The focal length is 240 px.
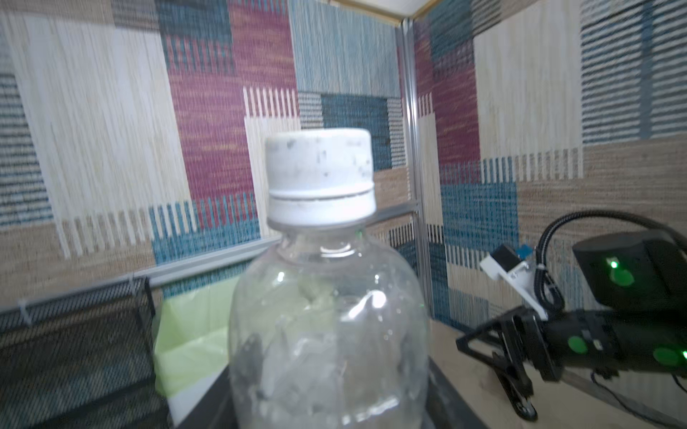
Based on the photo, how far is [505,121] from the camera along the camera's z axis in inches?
23.48

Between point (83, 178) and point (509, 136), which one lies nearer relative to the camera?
point (83, 178)

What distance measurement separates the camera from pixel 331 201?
0.07m

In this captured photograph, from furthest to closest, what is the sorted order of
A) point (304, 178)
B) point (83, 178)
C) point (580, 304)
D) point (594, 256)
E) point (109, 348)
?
point (580, 304) > point (109, 348) > point (83, 178) > point (594, 256) > point (304, 178)

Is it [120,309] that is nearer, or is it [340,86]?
[120,309]

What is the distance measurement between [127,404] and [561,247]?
3.171 ft

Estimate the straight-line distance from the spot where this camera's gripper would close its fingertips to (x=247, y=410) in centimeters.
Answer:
3.9

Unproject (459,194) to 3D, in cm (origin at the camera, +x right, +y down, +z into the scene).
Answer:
(39.8, -3.8, 73.7)

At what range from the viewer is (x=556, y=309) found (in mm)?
289

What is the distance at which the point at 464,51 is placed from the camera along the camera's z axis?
2.120 ft

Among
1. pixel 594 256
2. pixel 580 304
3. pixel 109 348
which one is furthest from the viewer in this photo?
pixel 580 304

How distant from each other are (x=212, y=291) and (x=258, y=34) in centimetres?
54.7

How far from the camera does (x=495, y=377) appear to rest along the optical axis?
580 mm

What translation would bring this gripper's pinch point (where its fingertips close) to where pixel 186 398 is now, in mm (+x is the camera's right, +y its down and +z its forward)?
(-197, 196, 237)

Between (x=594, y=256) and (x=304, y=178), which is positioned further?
(x=594, y=256)

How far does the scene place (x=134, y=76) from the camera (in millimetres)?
436

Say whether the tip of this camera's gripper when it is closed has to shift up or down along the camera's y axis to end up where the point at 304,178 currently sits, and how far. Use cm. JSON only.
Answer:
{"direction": "up", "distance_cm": 5.8}

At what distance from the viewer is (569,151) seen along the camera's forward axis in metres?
0.51

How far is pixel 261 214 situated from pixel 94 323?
338 mm

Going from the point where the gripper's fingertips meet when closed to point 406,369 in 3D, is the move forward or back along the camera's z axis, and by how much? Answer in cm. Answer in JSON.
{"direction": "back", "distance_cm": 3.1}

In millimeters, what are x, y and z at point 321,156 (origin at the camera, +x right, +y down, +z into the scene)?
(-2, -13, 65)

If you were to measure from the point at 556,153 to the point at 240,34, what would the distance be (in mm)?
736

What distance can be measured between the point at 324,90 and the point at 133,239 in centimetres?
53.7

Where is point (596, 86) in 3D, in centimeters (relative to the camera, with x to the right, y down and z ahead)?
(51.3, -21.7, 46.1)

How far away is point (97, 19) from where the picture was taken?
40.5 cm

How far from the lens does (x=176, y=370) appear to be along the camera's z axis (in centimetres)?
32.3

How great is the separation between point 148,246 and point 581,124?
89.8 centimetres
